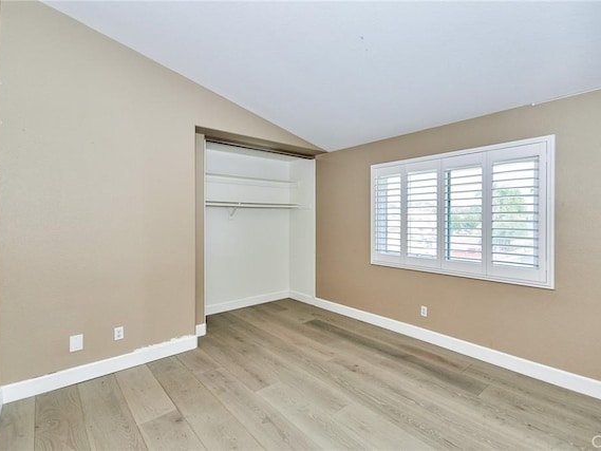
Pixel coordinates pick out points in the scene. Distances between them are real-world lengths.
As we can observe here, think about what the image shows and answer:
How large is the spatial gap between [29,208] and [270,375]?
2326 mm

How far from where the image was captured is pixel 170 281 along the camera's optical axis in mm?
3117

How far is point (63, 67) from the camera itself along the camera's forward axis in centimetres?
259

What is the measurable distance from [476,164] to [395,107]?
0.96m

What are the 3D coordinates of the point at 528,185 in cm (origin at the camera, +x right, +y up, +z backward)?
(194, 34, -252)

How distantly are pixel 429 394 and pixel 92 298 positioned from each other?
9.42 ft

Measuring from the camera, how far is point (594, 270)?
7.33 feet

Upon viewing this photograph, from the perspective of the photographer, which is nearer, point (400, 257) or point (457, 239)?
point (457, 239)

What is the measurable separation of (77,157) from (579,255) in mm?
4107

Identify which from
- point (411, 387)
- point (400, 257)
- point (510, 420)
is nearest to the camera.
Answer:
point (510, 420)

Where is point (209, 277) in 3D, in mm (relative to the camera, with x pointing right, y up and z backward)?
(-1268, -728, -4393)

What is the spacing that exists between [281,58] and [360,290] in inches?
113

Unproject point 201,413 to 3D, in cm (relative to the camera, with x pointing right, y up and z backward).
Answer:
(-69, -131, -218)

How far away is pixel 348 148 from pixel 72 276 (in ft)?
11.0

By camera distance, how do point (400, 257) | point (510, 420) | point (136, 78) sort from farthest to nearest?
point (400, 257), point (136, 78), point (510, 420)

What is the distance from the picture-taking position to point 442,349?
3.11 meters

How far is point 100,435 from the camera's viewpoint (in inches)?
78.2

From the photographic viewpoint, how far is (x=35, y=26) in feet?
8.15

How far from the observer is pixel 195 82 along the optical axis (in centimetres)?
324

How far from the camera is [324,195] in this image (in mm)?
4609

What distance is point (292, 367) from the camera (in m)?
2.82

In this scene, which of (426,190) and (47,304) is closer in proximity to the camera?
(47,304)
